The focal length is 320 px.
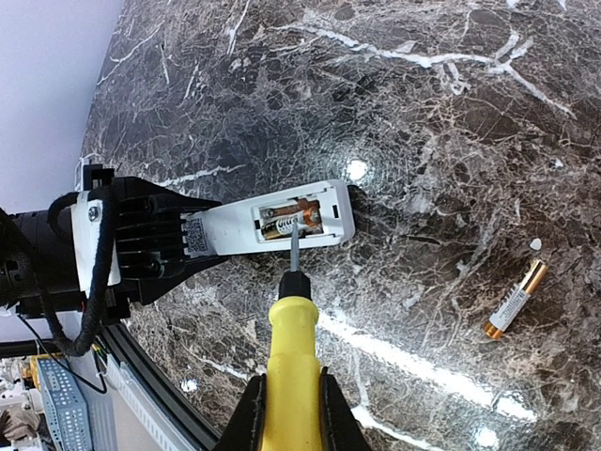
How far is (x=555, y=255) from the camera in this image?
116 millimetres

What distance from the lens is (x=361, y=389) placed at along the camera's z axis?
0.176m

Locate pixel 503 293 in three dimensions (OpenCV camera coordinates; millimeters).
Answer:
(104, 33, 132)

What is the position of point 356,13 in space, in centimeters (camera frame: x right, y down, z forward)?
(4.5, -14.6, 18.6)

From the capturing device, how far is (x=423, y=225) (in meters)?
0.160

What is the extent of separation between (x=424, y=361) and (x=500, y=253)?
7.0 centimetres

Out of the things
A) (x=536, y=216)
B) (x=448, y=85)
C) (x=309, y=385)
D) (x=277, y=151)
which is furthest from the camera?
(x=277, y=151)

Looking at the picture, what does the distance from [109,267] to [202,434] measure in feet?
0.865

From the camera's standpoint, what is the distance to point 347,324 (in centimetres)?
18.5

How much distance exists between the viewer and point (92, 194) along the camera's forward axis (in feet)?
0.417

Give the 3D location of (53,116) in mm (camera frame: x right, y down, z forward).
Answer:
(-505, -232, 528)

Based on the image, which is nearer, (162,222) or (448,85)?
(162,222)

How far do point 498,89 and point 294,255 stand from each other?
0.447 feet

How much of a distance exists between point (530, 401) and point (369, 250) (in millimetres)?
125

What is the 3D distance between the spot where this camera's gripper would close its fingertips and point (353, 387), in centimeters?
10.5

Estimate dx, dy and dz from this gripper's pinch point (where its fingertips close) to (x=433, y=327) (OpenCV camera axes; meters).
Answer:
(0.074, 0.001, 0.060)

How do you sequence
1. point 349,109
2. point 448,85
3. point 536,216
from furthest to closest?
point 349,109 > point 448,85 > point 536,216

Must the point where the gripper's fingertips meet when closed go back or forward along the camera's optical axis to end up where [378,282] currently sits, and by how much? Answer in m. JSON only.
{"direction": "forward", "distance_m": 0.081}

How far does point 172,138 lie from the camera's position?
317mm

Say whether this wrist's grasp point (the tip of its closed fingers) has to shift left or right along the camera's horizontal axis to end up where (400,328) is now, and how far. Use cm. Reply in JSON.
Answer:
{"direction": "right", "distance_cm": 6.0}

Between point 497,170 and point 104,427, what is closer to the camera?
point 497,170

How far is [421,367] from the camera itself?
0.155 metres

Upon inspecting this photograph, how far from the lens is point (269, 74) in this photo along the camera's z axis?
233mm

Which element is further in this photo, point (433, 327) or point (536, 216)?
point (433, 327)

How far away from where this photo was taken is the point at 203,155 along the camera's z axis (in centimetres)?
28.0

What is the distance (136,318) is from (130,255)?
29.1 cm

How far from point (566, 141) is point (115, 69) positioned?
636 mm
